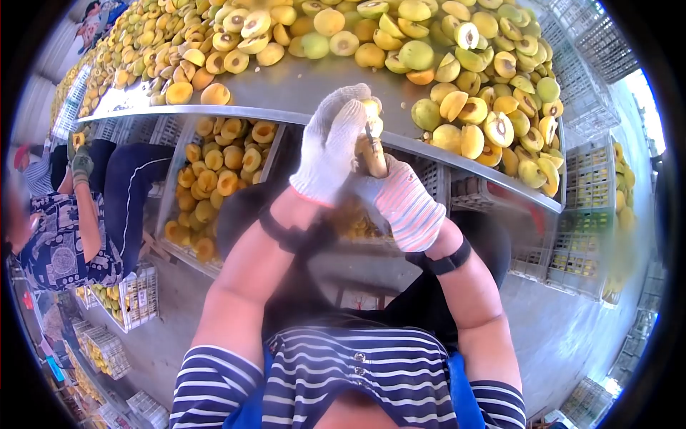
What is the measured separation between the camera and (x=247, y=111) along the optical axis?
1.123 feet

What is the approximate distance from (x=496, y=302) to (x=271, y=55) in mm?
632

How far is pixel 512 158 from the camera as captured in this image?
0.324 meters

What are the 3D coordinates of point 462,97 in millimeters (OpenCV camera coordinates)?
(222, -203, 299)

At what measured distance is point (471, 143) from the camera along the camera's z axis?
29.7 cm

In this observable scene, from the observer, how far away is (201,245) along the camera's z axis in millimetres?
569

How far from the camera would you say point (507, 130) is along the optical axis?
0.952 feet

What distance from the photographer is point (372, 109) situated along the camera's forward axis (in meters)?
0.225

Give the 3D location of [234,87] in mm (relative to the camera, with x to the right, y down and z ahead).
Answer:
(-239, -293, 413)

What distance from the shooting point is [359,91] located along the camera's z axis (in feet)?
0.701

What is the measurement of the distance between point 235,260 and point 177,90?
0.478 m

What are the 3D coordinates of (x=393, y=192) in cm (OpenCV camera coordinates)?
(6.4, -2.3, 24.2)

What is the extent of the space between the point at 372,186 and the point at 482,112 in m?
0.258

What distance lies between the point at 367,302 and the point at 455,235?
1.924 feet

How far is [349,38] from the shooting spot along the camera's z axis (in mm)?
348

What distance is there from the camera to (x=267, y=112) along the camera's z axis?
34.4 cm
